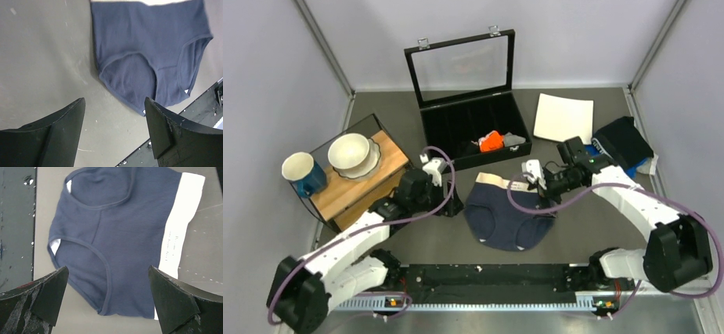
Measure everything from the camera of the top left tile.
Give me the depth of pixel x=96, y=19.
(A) 10.2 cm (B) 20.4 cm
(B) 20.4 cm
Need depth of the underwear at x=149, y=59 from the camera.
(A) 17.1 cm (B) 25.9 cm (C) 39.3 cm
(B) 25.9 cm
Depth to pixel x=119, y=84, please.
(A) 23.6 cm (B) 42.1 cm
(A) 23.6 cm
Which is closer to where the photo was taken from, pixel x=65, y=122 or pixel x=84, y=146?
(A) pixel x=84, y=146 (B) pixel x=65, y=122
(B) pixel x=65, y=122
For this image, determine the depth of pixel x=162, y=131.
(A) 29.0 cm (B) 9.3 cm (C) 5.2 cm (D) 16.4 cm
(B) 9.3 cm
What's the as-the-crow-flies distance from pixel x=119, y=84 to the underwear at x=149, y=59?
(A) 3.9 cm (B) 16.2 cm (C) 1.9 cm (D) 7.9 cm
(D) 7.9 cm
Report the point-to-point distance between pixel x=2, y=117 and pixel x=84, y=146.
(A) 8.4 cm (B) 12.1 cm (C) 17.3 cm
(B) 12.1 cm
